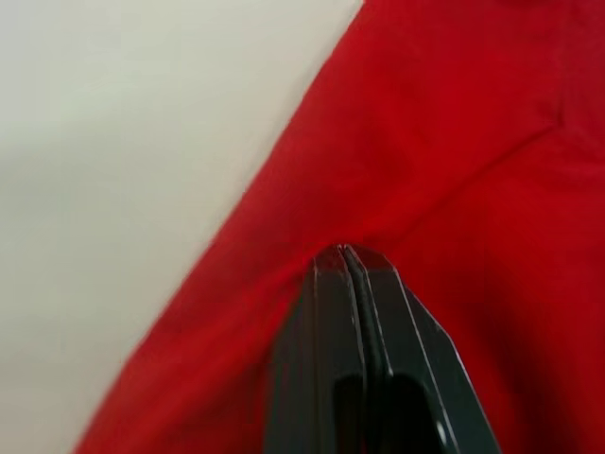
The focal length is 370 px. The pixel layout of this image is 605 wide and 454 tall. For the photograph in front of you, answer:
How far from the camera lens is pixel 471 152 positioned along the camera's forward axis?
10.6 centimetres

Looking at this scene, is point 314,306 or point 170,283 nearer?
point 314,306

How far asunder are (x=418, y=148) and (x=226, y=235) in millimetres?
58

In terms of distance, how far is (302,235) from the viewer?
94 mm

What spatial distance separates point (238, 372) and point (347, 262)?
0.03 metres

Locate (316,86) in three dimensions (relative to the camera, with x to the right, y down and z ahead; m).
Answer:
(0.004, -0.041, 0.109)

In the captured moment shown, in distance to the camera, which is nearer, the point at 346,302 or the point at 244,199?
the point at 346,302

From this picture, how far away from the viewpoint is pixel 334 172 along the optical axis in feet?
0.32

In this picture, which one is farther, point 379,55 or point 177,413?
point 379,55

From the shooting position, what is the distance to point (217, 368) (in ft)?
0.26

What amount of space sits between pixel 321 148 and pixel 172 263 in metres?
0.05

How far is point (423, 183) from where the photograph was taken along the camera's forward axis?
0.333 feet

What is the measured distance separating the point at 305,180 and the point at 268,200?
0.036 ft

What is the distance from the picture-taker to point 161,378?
0.08 metres

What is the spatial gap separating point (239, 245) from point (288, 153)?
2.8cm

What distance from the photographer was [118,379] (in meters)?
0.09

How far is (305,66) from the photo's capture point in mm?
115

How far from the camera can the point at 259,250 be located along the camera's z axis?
9.2 cm

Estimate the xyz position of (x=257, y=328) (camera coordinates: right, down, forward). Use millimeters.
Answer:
(-10, 23, 85)

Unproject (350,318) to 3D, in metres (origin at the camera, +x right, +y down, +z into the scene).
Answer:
(0.008, 0.016, 0.063)
